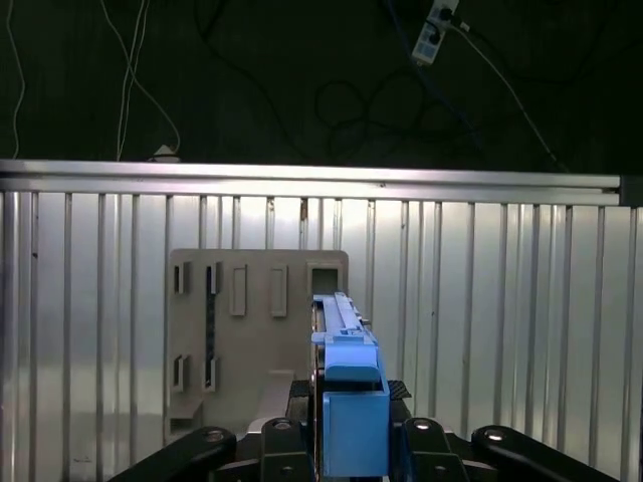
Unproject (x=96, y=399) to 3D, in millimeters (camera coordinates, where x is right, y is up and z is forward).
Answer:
(-267, -185, 474)

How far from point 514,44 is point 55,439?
1559mm

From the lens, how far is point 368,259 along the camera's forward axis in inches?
18.77

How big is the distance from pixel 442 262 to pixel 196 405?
0.331 metres

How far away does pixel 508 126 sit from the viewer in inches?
51.84

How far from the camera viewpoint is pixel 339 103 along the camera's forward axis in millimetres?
1310

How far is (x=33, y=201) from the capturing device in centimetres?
47.1

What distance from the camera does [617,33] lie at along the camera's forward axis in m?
1.312

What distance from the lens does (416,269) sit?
478mm

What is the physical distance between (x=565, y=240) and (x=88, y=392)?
603mm

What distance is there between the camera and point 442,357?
47.9 centimetres

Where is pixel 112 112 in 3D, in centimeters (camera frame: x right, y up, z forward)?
(-68.7, 44.0, 131.2)

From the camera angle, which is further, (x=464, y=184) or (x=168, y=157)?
(x=168, y=157)

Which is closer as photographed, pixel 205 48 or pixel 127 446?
pixel 127 446

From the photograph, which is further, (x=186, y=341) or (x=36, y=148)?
(x=36, y=148)

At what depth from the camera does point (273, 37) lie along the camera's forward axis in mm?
1305

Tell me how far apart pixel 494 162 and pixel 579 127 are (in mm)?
309

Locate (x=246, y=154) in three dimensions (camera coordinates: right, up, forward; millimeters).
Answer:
(-239, 302, 1317)

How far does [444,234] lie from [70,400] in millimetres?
490

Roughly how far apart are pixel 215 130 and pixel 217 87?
5.46 inches

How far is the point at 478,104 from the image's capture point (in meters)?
1.311
